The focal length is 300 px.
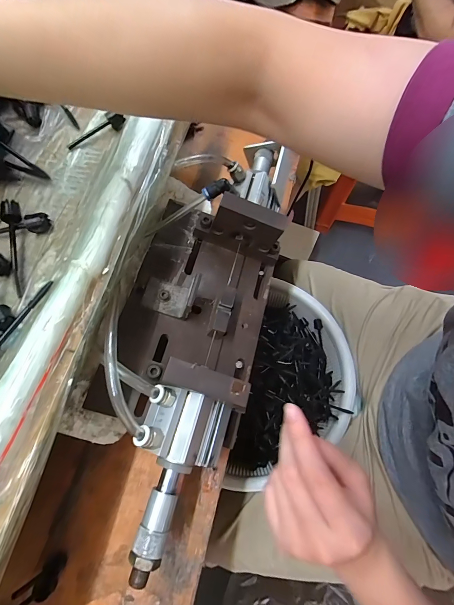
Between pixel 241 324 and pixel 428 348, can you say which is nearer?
pixel 241 324

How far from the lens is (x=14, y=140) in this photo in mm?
305

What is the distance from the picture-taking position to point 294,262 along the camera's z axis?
2.225 ft

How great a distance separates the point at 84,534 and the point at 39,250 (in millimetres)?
265

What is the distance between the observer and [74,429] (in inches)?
10.96

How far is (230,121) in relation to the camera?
0.216 meters

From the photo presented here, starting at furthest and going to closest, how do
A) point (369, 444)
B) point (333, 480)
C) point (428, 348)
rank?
point (369, 444) > point (428, 348) > point (333, 480)

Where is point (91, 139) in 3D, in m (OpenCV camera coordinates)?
(-0.135, -0.163, 0.302)

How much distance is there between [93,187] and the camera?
27.4cm

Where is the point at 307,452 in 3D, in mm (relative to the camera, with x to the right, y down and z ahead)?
(53, 97, 198)

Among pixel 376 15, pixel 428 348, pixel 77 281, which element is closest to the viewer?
pixel 77 281

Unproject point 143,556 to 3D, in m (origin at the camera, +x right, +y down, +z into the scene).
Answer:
(-0.060, 0.184, 0.219)

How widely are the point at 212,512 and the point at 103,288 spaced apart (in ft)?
0.768

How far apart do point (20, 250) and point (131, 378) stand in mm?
146

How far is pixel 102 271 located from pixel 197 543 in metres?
0.261

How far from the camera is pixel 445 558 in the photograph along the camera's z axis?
0.351 metres

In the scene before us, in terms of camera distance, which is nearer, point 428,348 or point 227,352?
point 227,352

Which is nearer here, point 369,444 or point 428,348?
point 428,348

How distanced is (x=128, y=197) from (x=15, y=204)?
0.311 feet

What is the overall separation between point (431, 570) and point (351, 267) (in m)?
0.824

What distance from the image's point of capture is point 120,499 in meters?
0.295

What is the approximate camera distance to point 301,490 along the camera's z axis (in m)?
0.201

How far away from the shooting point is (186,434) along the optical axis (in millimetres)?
234
